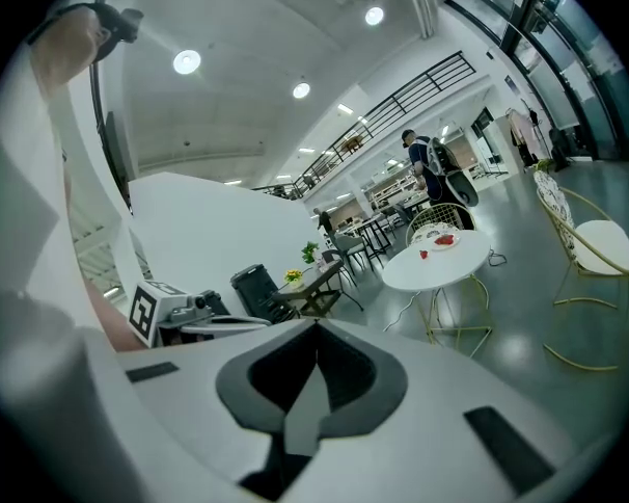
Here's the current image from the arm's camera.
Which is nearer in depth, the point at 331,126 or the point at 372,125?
The point at 372,125.
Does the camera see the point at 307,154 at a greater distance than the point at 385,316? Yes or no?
Yes.
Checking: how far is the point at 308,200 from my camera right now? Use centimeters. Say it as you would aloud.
Six hundred thirty-two centimetres.
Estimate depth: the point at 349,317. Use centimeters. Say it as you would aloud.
One hundred seventy-eight centimetres.
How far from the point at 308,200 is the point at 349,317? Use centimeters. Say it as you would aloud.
Five hundred forty-four centimetres.
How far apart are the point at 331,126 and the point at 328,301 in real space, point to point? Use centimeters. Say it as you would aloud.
Five hundred ninety-four centimetres.
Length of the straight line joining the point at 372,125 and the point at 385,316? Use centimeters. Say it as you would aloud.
Five hundred forty-three centimetres.
